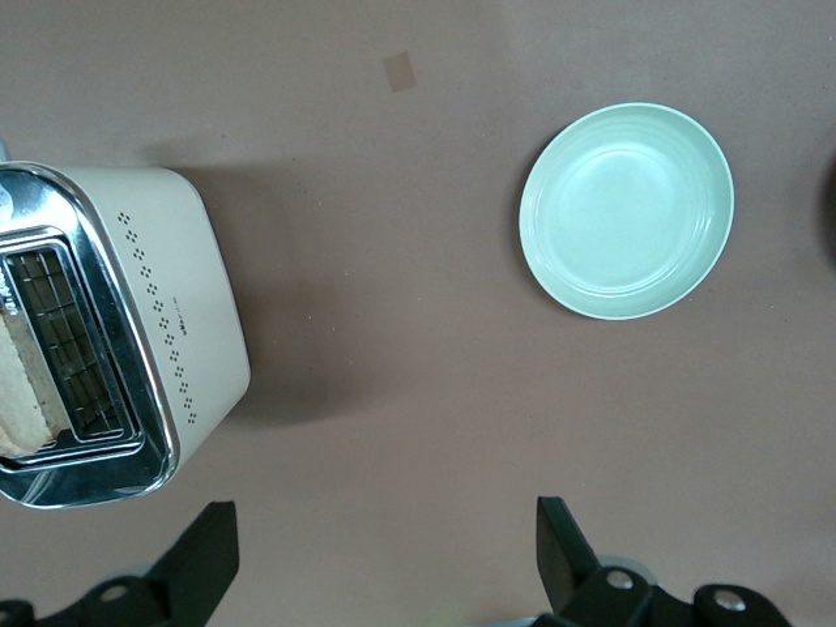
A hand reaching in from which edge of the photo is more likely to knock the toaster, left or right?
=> Left
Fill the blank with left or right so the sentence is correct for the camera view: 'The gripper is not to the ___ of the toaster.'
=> Left
